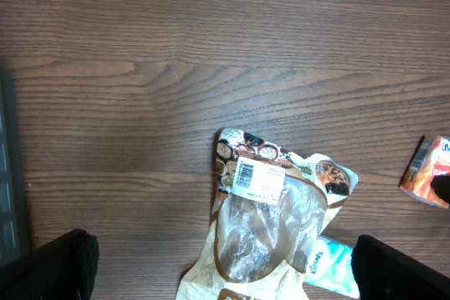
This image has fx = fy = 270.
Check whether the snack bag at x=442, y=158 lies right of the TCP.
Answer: Yes
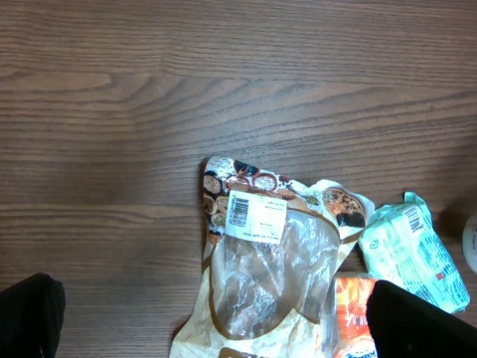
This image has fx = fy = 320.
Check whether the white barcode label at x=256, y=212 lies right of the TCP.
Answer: Yes
